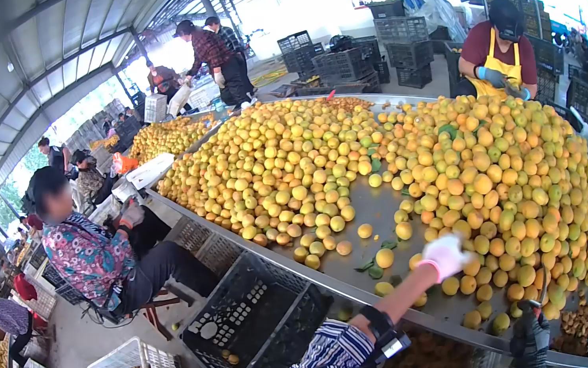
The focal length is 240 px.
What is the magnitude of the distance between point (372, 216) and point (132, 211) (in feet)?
3.14

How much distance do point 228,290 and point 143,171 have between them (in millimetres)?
1172

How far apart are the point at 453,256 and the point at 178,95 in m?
2.71

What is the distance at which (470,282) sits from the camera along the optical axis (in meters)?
0.41

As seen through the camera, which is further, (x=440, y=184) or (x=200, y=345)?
(x=200, y=345)

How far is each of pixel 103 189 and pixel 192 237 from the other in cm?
187.3

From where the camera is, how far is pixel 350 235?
27.41 inches

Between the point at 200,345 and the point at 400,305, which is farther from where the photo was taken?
the point at 200,345

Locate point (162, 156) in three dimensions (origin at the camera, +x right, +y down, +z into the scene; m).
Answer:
(-0.961, -0.223, 1.605)

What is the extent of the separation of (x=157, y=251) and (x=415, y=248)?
2.836ft

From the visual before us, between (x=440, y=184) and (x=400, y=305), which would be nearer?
(x=400, y=305)

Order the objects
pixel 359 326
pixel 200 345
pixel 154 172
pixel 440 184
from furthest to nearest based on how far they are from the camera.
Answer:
pixel 154 172 > pixel 200 345 > pixel 440 184 > pixel 359 326

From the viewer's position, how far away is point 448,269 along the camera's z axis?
342 mm

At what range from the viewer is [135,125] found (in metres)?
3.19

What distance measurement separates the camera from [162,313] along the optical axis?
43.99 inches

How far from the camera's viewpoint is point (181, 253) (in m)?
0.81

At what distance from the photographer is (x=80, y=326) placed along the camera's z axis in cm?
109.6

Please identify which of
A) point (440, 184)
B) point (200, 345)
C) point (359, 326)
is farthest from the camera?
point (200, 345)

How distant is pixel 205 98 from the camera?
135.91 inches

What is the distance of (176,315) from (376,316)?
1237 mm

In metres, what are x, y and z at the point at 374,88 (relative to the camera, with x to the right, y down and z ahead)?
(0.840, -1.003, 2.303)

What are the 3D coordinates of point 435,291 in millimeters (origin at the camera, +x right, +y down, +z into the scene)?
(340, 244, 463)

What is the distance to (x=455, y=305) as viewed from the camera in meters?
0.42
